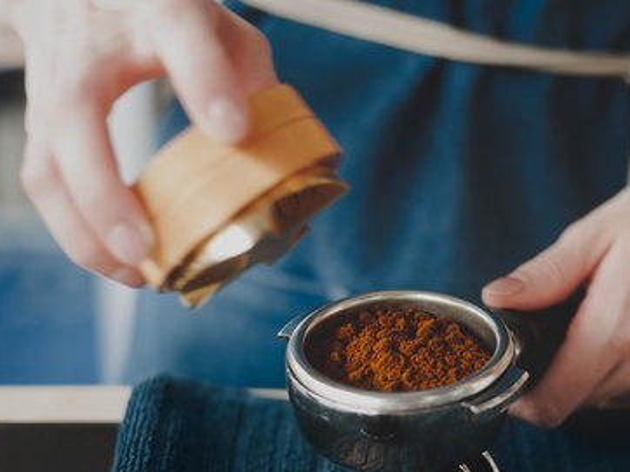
Seen from the camera, the coffee grounds mound at (395,350) lies at a depth of 34 cm.
In this image, the depth of the spot at (157,392) is roughly 39 cm.
Measured in 3D, the distance from the metal rim at (399,397) to the coffee grounds mound at (395,350) is 3 cm.
From the lens, the spot at (535,232) is about 51 cm away.
distance from the spot at (472,345) to the spot at (535,232) is roughly 17 cm
Between the spot at (616,471) and the spot at (157,392), the distance is 17 cm.
The estimated depth of the metal rim at (399,397) from the camera is 31 cm.
The range from the camera to the spot at (472,345) is 35 cm.
